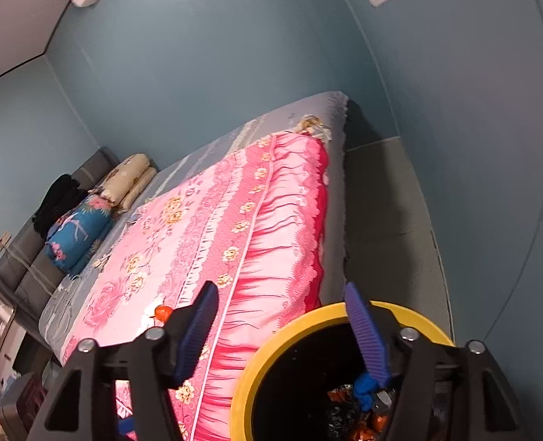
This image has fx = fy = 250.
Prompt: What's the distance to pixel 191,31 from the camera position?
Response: 128 cm

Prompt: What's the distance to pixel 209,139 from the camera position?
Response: 191 cm

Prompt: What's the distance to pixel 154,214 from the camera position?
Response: 121 cm

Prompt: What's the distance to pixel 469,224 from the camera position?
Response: 37 cm

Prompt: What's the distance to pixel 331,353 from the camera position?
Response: 31 cm

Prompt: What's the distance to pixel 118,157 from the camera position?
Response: 228 cm

